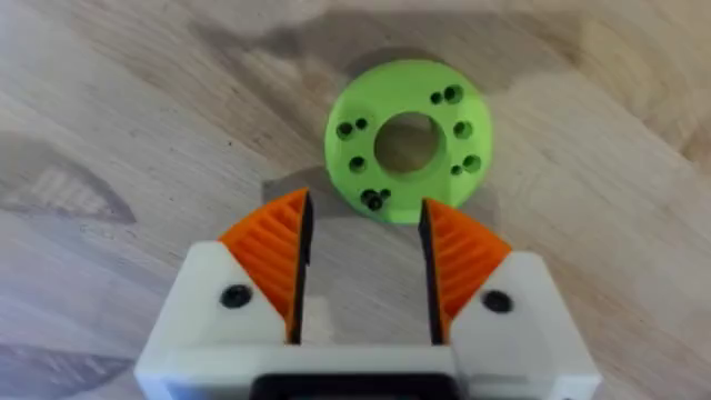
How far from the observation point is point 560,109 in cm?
23.4

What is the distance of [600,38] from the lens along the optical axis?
0.224 m

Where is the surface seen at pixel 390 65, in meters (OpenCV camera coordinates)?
(0.015, -0.066, 0.209)

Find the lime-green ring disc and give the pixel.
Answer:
[408, 140]

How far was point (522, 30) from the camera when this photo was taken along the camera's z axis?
8.70 inches

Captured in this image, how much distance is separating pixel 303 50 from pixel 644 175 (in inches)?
8.49

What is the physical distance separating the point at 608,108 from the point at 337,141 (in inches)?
6.25

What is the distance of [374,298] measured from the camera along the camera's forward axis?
0.852ft

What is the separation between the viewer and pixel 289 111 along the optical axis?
22.6 cm

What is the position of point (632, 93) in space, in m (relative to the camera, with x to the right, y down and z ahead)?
(0.157, -0.058, 0.233)

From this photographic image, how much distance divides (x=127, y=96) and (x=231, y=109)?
55mm

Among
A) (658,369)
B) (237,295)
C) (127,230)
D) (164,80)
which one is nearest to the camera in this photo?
(237,295)

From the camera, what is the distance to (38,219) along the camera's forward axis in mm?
234

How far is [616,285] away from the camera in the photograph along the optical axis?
26.7 cm

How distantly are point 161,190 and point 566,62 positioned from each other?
9.44 inches

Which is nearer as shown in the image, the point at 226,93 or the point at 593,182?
the point at 226,93

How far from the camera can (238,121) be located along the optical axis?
225 mm

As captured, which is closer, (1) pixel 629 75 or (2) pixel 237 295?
(2) pixel 237 295
